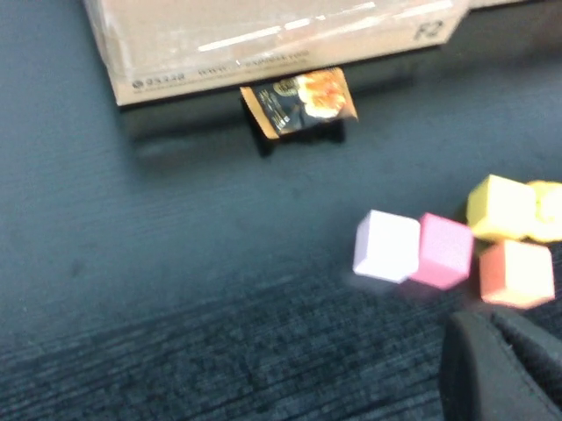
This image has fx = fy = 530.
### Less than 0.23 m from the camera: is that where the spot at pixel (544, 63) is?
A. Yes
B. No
B.

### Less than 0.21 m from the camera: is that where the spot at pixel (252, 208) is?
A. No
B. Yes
A.

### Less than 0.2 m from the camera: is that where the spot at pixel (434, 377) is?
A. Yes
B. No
B.

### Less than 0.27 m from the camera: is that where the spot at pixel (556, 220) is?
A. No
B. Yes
A.

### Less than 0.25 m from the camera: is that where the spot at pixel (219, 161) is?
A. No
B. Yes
A.

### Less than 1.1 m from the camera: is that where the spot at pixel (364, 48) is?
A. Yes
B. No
A.

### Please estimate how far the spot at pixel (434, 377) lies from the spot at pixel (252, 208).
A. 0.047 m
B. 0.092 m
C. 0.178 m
C.

